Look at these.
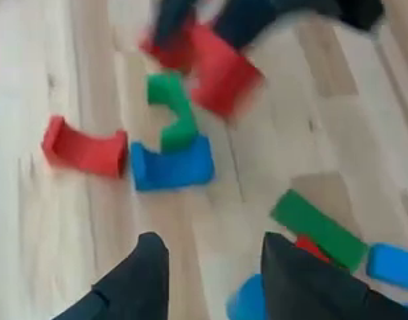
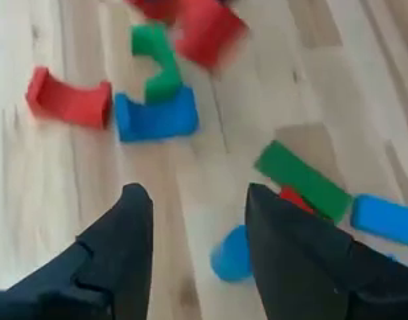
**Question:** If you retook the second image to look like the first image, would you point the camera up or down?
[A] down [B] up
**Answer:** [B] up

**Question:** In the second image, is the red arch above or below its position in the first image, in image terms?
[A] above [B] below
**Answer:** [A] above

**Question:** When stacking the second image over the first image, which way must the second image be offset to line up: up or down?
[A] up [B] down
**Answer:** [B] down

